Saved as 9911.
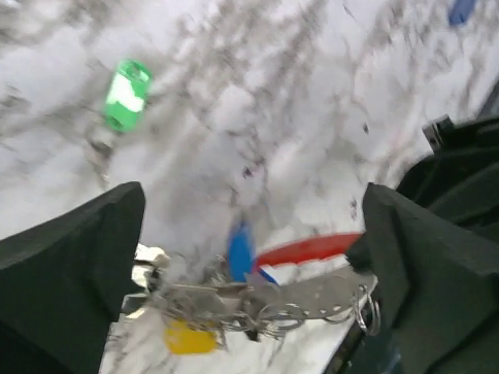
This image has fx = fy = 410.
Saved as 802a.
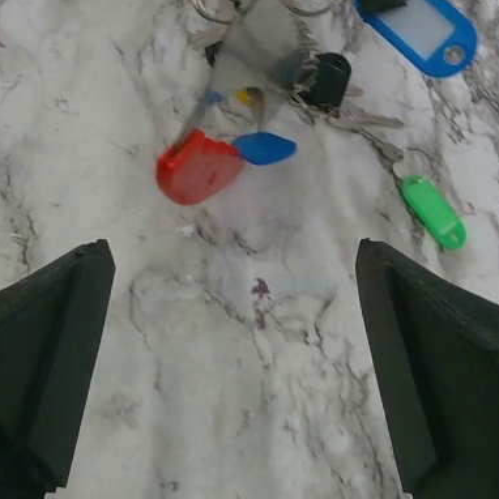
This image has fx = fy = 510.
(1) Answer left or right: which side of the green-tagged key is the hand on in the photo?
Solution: left
